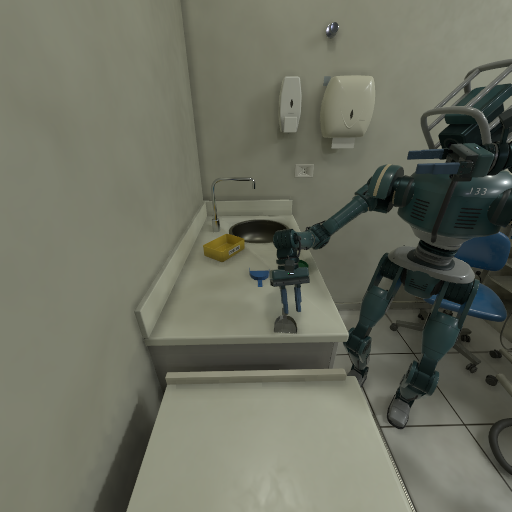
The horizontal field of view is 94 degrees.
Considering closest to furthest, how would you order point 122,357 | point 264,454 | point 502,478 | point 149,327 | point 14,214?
point 14,214, point 264,454, point 122,357, point 149,327, point 502,478

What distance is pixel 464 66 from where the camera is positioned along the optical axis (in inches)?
49.89

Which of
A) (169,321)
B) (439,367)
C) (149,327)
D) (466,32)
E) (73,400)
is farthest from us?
(439,367)

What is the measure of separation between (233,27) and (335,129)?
0.709 metres

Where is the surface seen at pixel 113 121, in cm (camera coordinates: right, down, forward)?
(-33.5, -31.6, 56.1)

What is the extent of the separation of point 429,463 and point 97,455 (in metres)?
1.422

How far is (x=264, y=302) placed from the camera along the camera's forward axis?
32.44 inches

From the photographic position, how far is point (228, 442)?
51.5 centimetres

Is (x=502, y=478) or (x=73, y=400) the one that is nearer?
(x=73, y=400)

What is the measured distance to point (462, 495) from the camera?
1.024 meters

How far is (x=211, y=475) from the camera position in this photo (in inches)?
18.36

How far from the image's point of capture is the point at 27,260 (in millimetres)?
341

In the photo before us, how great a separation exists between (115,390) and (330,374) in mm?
525

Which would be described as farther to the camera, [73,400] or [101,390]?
[101,390]

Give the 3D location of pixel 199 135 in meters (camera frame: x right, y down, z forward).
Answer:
(-0.331, -0.707, 1.399)

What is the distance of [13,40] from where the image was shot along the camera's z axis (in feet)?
1.070

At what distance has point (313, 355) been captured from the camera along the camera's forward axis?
0.754m

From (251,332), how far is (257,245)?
0.583 m

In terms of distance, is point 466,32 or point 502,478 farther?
point 466,32

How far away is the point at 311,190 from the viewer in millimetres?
1566

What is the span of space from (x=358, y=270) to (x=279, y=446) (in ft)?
5.208

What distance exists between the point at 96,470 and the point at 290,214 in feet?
4.757

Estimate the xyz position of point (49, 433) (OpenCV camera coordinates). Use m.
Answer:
(-0.323, 0.278, 0.373)
